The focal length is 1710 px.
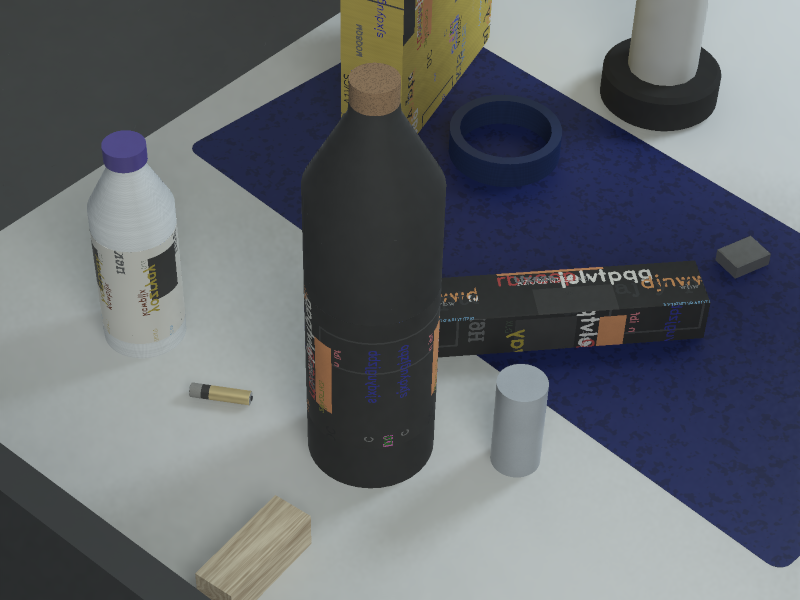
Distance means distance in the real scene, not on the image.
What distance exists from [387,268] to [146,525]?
0.849ft

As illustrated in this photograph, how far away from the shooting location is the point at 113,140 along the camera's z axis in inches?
45.28

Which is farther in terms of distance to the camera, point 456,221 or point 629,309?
point 456,221

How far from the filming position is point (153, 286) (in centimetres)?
120.1

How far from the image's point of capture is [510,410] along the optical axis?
3.698 feet

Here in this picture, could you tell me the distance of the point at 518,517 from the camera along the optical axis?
114.6cm

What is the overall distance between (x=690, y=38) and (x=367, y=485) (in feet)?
1.641

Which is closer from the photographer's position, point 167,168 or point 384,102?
point 384,102

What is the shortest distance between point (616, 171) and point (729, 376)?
241mm

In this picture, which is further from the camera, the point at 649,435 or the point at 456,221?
the point at 456,221

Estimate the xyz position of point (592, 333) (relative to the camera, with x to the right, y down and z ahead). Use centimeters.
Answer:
(14.1, 2.5, 125.3)

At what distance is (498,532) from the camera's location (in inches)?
44.72

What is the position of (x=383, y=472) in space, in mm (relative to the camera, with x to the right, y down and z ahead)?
(-11, 116, 1151)

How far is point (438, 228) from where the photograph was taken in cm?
103.3

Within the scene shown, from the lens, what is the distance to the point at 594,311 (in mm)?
1238

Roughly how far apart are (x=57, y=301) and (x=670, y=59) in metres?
0.541

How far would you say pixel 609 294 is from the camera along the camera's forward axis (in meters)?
1.249
